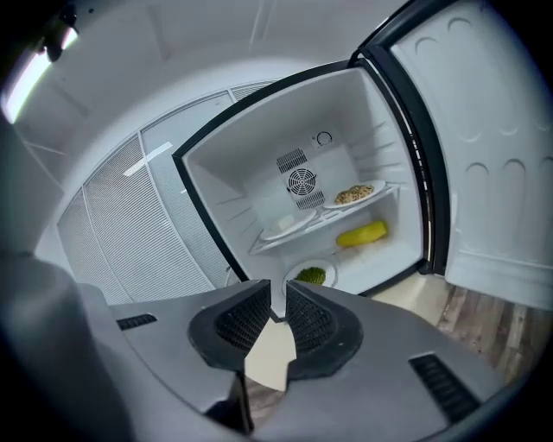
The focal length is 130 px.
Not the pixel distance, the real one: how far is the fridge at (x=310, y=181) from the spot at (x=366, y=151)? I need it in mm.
173

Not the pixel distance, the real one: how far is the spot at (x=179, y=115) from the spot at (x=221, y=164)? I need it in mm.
1559

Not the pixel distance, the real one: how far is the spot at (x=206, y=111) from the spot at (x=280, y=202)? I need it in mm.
1518

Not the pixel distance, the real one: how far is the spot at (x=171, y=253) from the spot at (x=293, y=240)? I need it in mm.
1306

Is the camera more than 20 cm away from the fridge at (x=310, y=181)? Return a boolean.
true

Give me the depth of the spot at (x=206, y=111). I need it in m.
1.082

